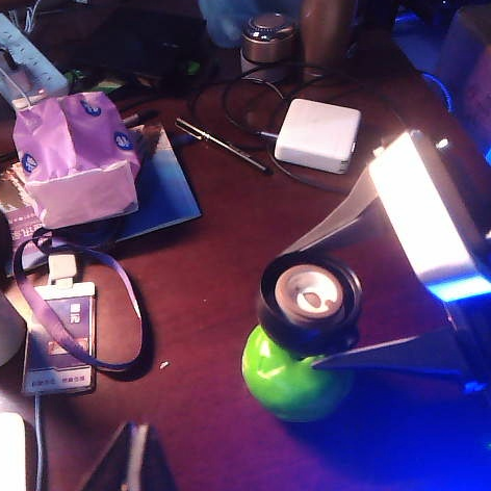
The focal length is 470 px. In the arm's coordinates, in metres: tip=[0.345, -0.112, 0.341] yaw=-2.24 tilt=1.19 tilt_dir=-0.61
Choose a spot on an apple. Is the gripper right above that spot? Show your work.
Apple: at (294, 382)
Going straight down, the gripper lands: below the image
Error right in the image ≈ 0.054 m
Error up in the image ≈ 0.101 m
Image right, in the arm's axes = (cos(yaw), sin(yaw)) = (cos(-2.24), sin(-2.24)) = (-0.620, -0.784)
Image up, in the arm's axes = (-sin(yaw), cos(yaw)) = (0.784, -0.620)
Move = error right × image right + error up × image up = 0.054 × (-0.620, -0.784) + 0.101 × (0.784, -0.620) = (0.046, -0.105) m
Target = tip + move = (0.345, -0.112) + (0.046, -0.105) = (0.391, -0.217) m
Length of the move = √(0.046² + (-0.105)²) = 0.115 m
Lined up (within 0.02 m)? 0.115 ≥ 0.02, so no
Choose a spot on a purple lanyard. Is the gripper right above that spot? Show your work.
Purple lanyard: at (61, 336)
Going straight down, the gripper lands: below the image
Error right in the image ≈ -0.142 m
Error up in the image ≈ 0.170 m
Image right, in the arm's axes = (cos(yaw), sin(yaw)) = (cos(-2.24), sin(-2.24)) = (-0.620, -0.784)
Image up, in the arm's axes = (-sin(yaw), cos(yaw)) = (0.784, -0.620)
Move = error right × image right + error up × image up = -0.142 × (-0.620, -0.784) + 0.170 × (0.784, -0.620) = (0.221, 0.006) m
Target = tip + move = (0.345, -0.112) + (0.221, 0.006) = (0.566, -0.106) m
Length of the move = √(0.221² + 0.006²) = 0.221 m
Lined up (within 0.02 m)? 0.221 ≥ 0.02, so no
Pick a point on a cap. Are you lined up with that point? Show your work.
Cap: at (310, 298)
Going straight down, the gripper lands: below the image
Error right in the image ≈ 0.064 m
Error up in the image ≈ 0.131 m
Image right, in the arm's axes = (cos(yaw), sin(yaw)) = (cos(-2.24), sin(-2.24)) = (-0.620, -0.784)
Image up, in the arm's axes = (-sin(yaw), cos(yaw)) = (0.784, -0.620)
Move = error right × image right + error up × image up = 0.064 × (-0.620, -0.784) + 0.131 × (0.784, -0.620) = (0.063, -0.131) m
Target = tip + move = (0.345, -0.112) + (0.063, -0.131) = (0.408, -0.243) m
Length of the move = √(0.063² + (-0.131)²) = 0.145 m
Lined up (within 0.02 m)? 0.145 ≥ 0.02, so no
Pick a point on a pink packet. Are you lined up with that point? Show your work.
Pink packet: at (76, 159)
Going straight down, the gripper lands: below the image
Error right in the image ≈ -0.120 m
Error up in the image ≈ 0.299 m
Image right, in the arm's axes = (cos(yaw), sin(yaw)) = (cos(-2.24), sin(-2.24)) = (-0.620, -0.784)
Image up, in the arm's axes = (-sin(yaw), cos(yaw)) = (0.784, -0.620)
Move = error right × image right + error up × image up = -0.120 × (-0.620, -0.784) + 0.299 × (0.784, -0.620) = (0.309, -0.091) m
Target = tip + move = (0.345, -0.112) + (0.309, -0.091) = (0.654, -0.203) m
Length of the move = √(0.309² + (-0.091)²) = 0.322 m
Lined up (within 0.02 m)? 0.322 ≥ 0.02, so no
